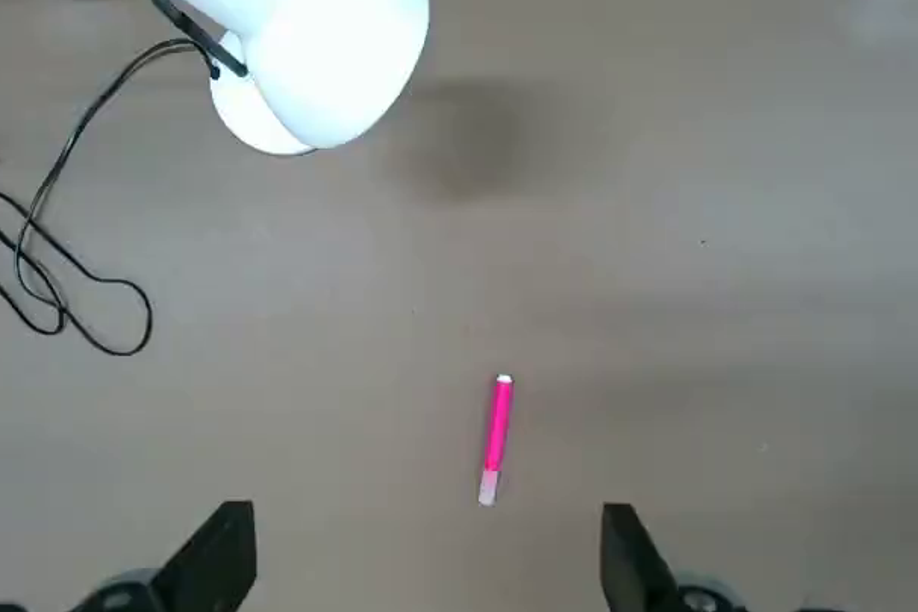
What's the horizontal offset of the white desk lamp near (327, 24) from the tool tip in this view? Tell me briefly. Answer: About 6.1 cm to the left, I think.
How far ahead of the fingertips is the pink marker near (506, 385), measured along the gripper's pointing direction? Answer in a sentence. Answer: That'd be 42.6 cm.
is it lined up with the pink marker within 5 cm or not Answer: No
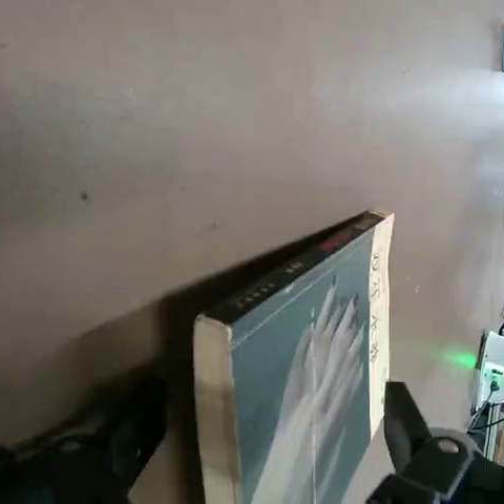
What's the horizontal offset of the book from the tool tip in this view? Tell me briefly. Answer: About 0.6 cm to the right, I think.
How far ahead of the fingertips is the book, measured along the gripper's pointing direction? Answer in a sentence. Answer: That'd be 1.1 cm.
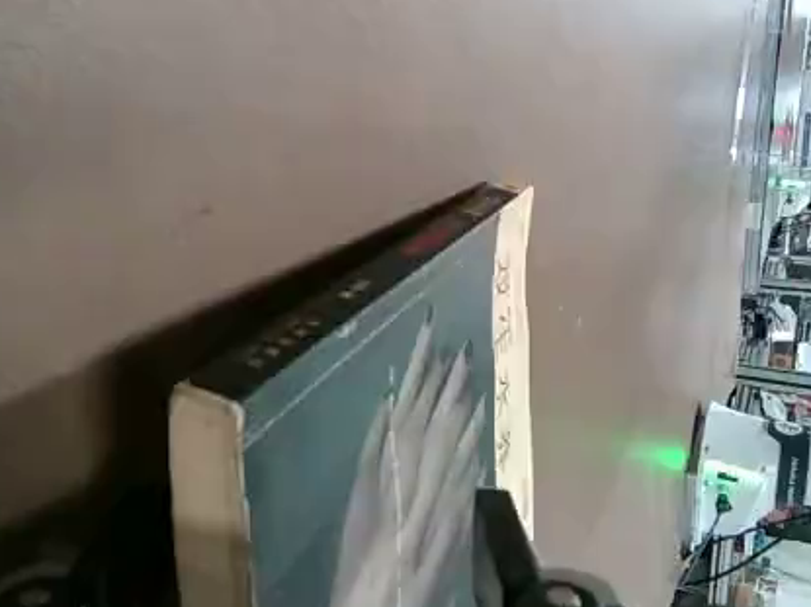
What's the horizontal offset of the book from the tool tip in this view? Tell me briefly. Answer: About 0.3 cm to the right, I think.
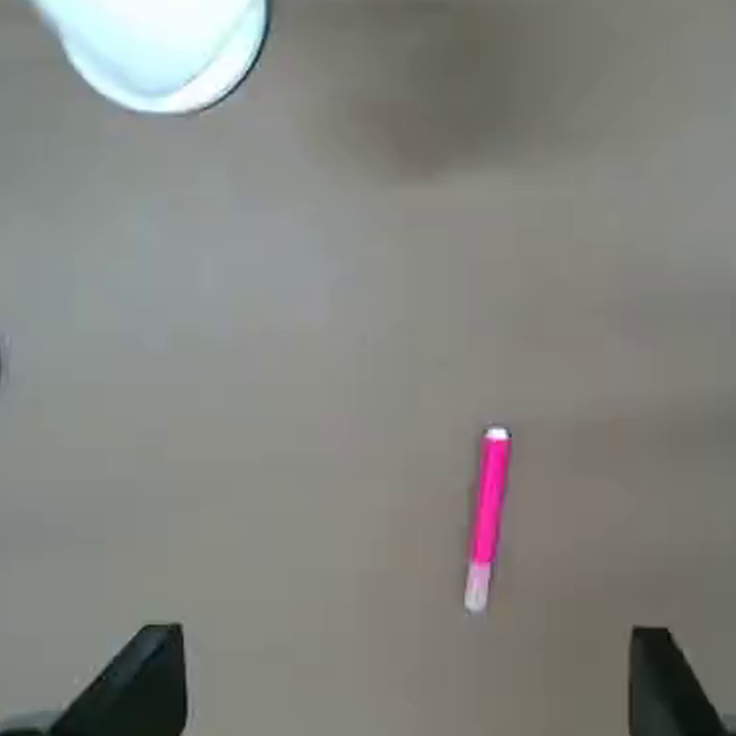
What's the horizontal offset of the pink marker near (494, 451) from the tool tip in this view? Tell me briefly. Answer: About 3.1 cm to the right, I think.
